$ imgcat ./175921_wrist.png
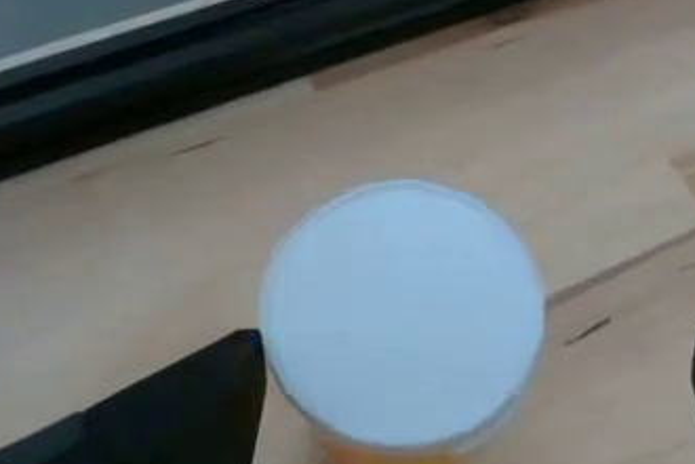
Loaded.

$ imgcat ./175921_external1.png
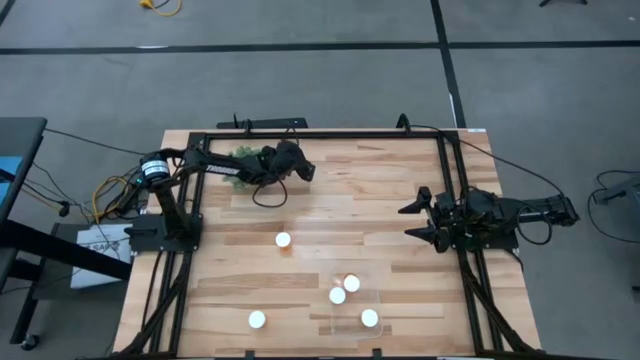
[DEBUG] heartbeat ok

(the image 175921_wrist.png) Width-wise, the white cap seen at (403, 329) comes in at 4.4 cm.
